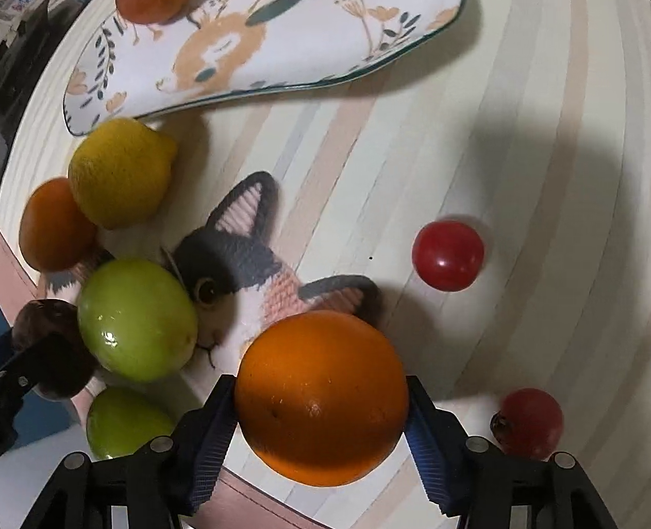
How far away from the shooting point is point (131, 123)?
12.1 centimetres

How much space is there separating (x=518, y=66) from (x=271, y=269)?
160 mm

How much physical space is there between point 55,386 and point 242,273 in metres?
0.13

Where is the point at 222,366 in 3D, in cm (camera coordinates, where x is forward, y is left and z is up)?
(14.6, 5.1, -5.0)

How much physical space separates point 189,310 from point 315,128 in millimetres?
99

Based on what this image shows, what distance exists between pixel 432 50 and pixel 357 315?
0.13 m

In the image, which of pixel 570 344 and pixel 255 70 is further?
pixel 255 70

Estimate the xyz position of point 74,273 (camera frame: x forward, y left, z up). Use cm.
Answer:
(18.3, 18.5, -0.1)

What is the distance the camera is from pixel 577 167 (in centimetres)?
10.7

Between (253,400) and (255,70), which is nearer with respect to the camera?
(253,400)

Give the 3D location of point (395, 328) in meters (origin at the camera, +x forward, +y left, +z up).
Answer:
(0.127, -0.029, -0.026)

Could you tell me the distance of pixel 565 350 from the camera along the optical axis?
0.349 feet

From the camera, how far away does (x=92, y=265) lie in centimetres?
17.7

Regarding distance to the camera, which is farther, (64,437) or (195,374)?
(64,437)

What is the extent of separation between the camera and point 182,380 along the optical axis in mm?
153

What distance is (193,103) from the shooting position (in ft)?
0.41

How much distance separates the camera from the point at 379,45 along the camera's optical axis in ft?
0.39

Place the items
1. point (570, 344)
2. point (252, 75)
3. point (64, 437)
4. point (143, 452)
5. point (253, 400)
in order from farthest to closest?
point (64, 437)
point (252, 75)
point (570, 344)
point (253, 400)
point (143, 452)

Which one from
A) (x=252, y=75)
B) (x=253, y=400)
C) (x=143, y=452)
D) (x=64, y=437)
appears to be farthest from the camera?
(x=64, y=437)

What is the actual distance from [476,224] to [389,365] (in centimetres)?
7.1

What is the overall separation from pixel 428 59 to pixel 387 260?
102 millimetres

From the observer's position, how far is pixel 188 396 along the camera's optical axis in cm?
15.2

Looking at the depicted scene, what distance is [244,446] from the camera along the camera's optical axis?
142 millimetres
